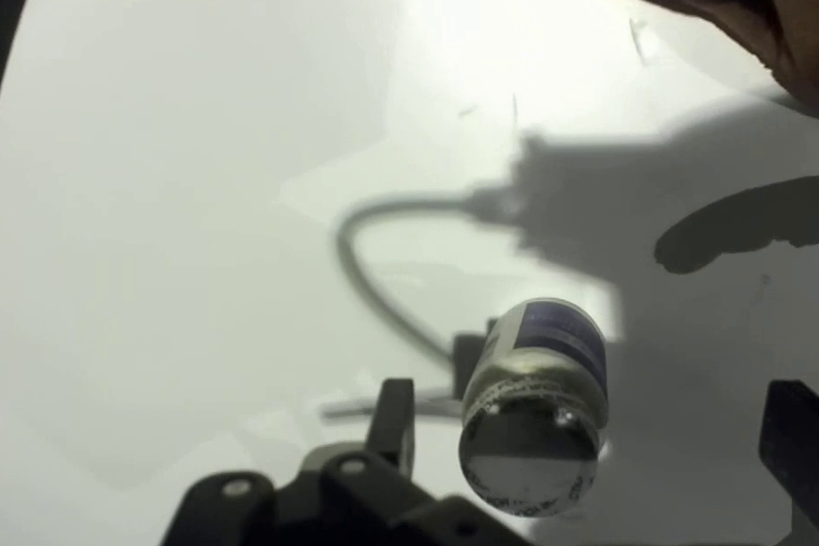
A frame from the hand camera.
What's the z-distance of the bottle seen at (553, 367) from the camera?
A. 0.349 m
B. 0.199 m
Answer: B.
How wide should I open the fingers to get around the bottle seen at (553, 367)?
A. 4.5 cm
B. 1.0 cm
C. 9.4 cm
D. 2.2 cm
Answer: A.
